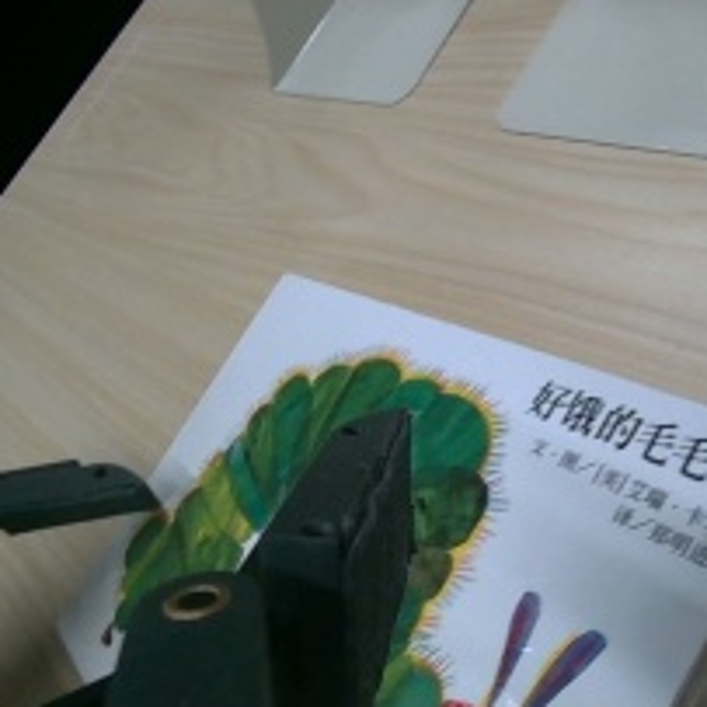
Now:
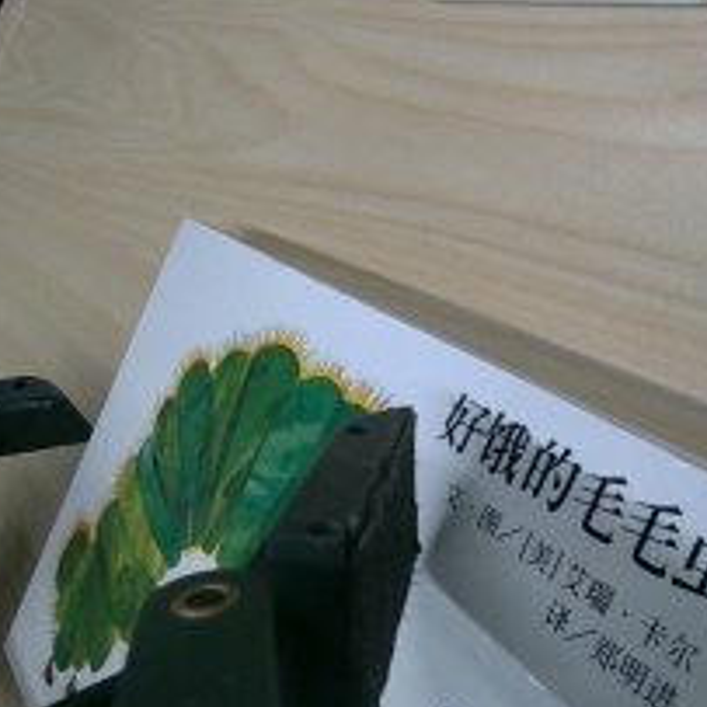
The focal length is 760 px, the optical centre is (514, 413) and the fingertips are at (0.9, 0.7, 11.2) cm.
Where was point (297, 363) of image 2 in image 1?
[399, 371]
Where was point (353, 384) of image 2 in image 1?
[451, 382]
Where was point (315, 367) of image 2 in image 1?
[416, 372]
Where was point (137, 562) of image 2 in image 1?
[220, 533]
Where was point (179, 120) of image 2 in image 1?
[261, 192]
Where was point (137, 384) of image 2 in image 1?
[229, 396]
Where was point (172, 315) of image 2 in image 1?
[271, 342]
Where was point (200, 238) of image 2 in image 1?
[299, 284]
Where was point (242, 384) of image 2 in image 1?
[342, 389]
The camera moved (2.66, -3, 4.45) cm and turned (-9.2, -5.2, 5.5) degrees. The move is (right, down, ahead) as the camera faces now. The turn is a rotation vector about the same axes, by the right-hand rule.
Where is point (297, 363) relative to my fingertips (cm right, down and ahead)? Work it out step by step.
In image 1: (399, 371)
Lens distortion: small
Without the rotation = (399, 371) rotated by (9.2, 5.2, -5.5) degrees = (458, 256)
Parallax in x = 458 - 297 = 161 px
Pixels from centre = 458 - 514 = -56 px
Depth = (focal length × move right - pixels from centre × move ahead) / parallax = (760 × 2.66 - (-56) × 4.45) / 161 = (2021.6 - (-249.2)) / 161 = 2270.8 / 161 = 14.1 cm
Right of the camera = (x - centre x) × depth / focal length = (297 - 514) × 14.1 / 760 = -4.0 cm
Down from the camera = (y - centre y) × depth / focal length = (363 - 413) × 14.1 / 760 = -0.9 cm
Offset = (right, down, depth) - fingertips = (-4.0, -0.9, 14.1) - (0.9, 0.7, 11.2) = (-4.9, -1.6, 2.9) cm
Would the fingertips close on that exact spot? no
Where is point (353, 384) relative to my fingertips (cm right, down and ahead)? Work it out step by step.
In image 1: (451, 382)
Lens distortion: small
Without the rotation = (451, 382) rotated by (9.2, 5.2, -5.5) degrees = (511, 261)
Parallax in x = 511 - 353 = 158 px
Pixels from centre = 511 - 514 = -3 px
Depth = (focal length × move right - pixels from centre × move ahead) / parallax = (760 × 2.66 - (-3) × 4.45) / 158 = (2021.6 - (-13.35)) / 158 = 2034.95 / 158 = 12.9 cm
Right of the camera = (x - centre x) × depth / focal length = (353 - 514) × 12.9 / 760 = -2.7 cm
Down from the camera = (y - centre y) × depth / focal length = (384 - 413) × 12.9 / 760 = -0.5 cm
Offset = (right, down, depth) - fingertips = (-2.7, -0.5, 12.9) - (0.9, 0.7, 11.2) = (-3.6, -1.2, 1.7) cm
Would the fingertips close on that exact spot? no
